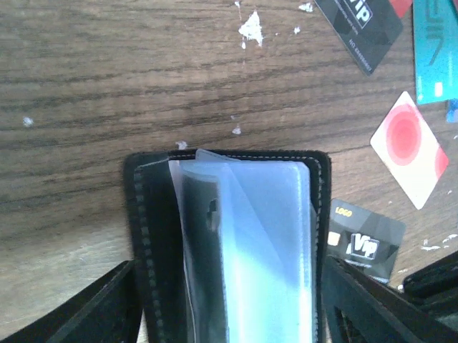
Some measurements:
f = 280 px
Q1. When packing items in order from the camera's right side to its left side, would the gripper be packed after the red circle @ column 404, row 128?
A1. yes

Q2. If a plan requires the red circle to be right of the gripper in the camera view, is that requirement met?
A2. yes

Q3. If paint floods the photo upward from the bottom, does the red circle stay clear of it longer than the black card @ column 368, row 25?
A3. no

